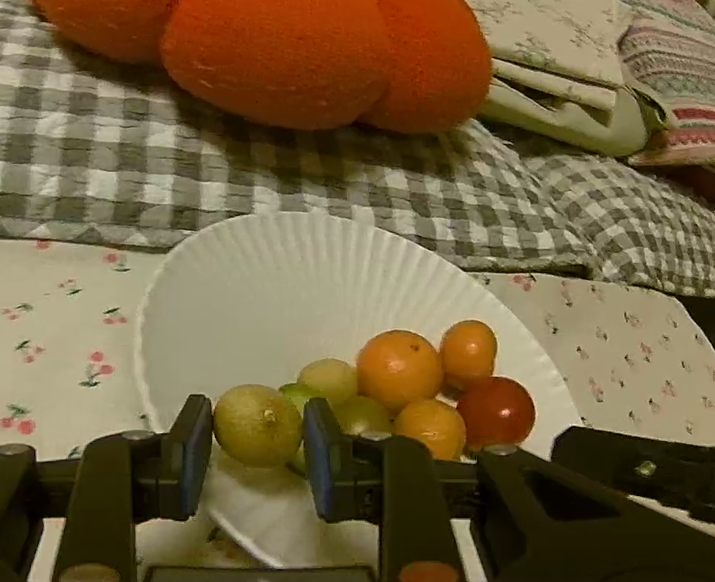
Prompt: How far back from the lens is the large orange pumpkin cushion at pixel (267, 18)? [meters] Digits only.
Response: 0.267

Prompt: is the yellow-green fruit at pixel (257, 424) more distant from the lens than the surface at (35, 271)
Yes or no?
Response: no

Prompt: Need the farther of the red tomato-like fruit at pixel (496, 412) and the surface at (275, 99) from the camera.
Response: surface at (275, 99)

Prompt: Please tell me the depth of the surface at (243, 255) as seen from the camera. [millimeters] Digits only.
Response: 258

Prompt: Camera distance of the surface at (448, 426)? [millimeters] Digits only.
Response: 228

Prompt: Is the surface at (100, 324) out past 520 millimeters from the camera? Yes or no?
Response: no

